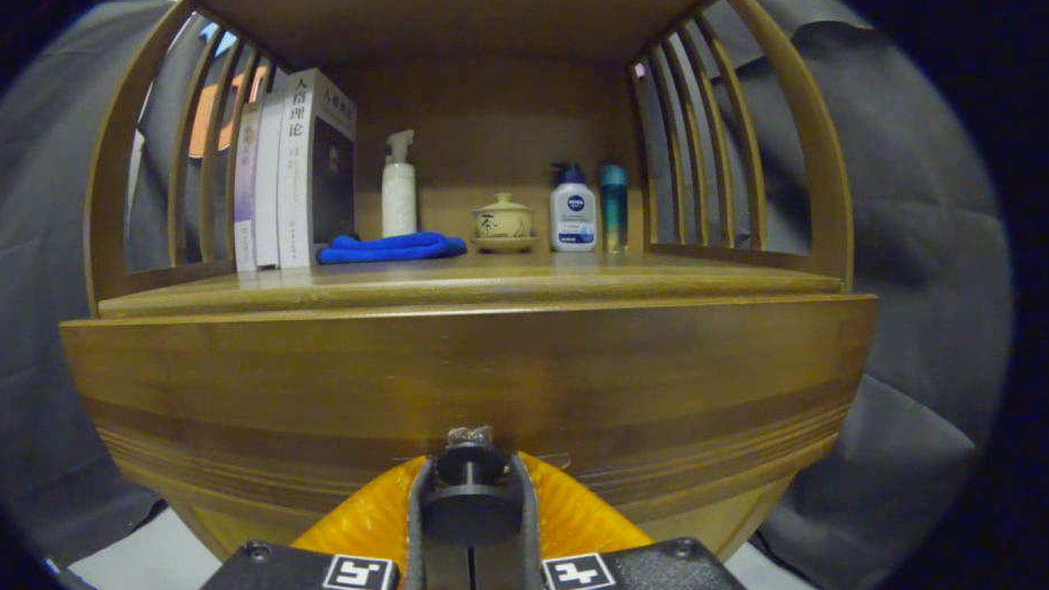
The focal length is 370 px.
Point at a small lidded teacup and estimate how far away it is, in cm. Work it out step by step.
Pixel: (502, 221)
Endpoints: (474, 222), (533, 222)
Size in the image = 533 − 474 = 59 px
Physical size ≈ 7.0 cm
Distance from the camera = focal length × physical size ÷ size in the image = 370 × 7.0 ÷ 59 = 43.9 cm
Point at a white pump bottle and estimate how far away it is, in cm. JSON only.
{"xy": [398, 187], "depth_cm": 42.9}
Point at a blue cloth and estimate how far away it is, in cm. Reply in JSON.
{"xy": [390, 246], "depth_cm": 35.8}
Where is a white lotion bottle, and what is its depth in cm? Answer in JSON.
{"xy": [572, 208], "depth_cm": 44.6}
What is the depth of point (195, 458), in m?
0.15
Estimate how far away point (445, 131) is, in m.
0.45
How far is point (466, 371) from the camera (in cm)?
14.6
